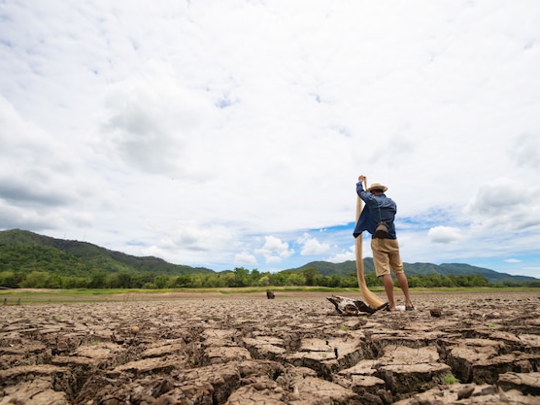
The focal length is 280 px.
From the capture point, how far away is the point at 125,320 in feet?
15.5

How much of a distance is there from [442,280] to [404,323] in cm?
5716

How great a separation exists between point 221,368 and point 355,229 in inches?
183

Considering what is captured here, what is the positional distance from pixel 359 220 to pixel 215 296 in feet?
47.1

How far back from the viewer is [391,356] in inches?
78.8

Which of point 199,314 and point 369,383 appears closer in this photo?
point 369,383

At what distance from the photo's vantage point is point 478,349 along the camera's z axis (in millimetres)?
1953

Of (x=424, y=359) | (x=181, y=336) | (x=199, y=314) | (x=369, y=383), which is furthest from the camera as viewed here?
(x=199, y=314)

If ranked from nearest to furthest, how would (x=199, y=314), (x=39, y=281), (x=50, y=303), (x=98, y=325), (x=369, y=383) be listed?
(x=369, y=383)
(x=98, y=325)
(x=199, y=314)
(x=50, y=303)
(x=39, y=281)

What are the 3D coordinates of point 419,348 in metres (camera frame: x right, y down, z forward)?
(1.20, 1.18, 2.19)

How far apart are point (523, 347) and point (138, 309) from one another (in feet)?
25.9

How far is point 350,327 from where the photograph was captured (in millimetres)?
3317

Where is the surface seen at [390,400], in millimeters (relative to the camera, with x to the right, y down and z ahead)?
(615, 1007, 1382)

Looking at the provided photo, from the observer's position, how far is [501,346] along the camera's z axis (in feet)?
6.57

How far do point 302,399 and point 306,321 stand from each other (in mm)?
2770

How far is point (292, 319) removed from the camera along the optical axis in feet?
14.6

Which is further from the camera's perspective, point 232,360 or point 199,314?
point 199,314

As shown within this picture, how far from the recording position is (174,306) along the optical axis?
8.58 m

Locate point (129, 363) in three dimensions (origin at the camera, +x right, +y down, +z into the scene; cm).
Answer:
(-101, 117, 207)

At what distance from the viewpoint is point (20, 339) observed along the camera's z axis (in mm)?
3019

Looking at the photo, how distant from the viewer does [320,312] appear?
5712 mm

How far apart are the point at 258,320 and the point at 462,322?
2803mm
